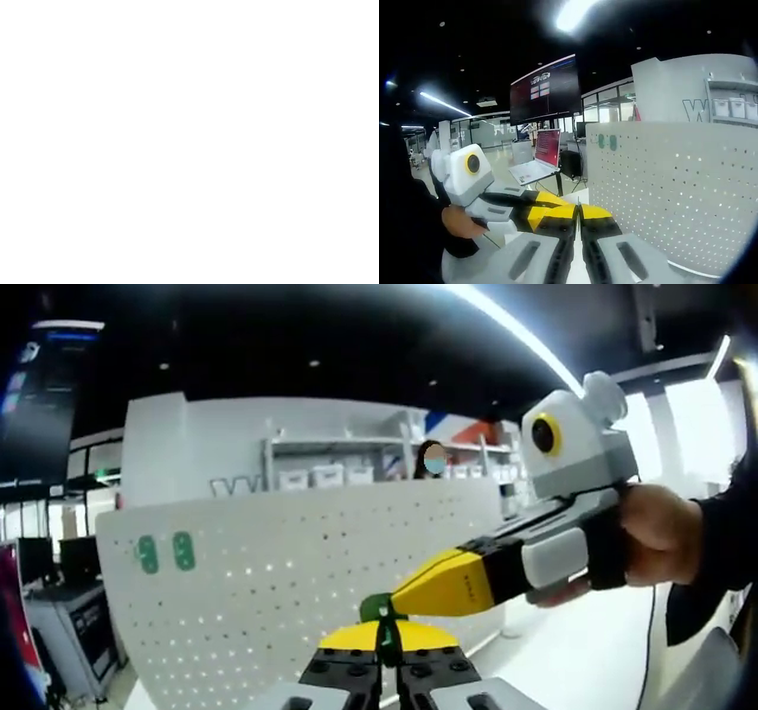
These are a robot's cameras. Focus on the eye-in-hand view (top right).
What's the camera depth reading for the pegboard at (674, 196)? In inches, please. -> 7.2 inches
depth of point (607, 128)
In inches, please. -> 13.7 inches
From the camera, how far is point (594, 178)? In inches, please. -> 17.2 inches
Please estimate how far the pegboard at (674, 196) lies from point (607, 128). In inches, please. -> 10.0 inches
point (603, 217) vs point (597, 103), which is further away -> point (597, 103)
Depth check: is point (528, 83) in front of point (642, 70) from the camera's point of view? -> yep
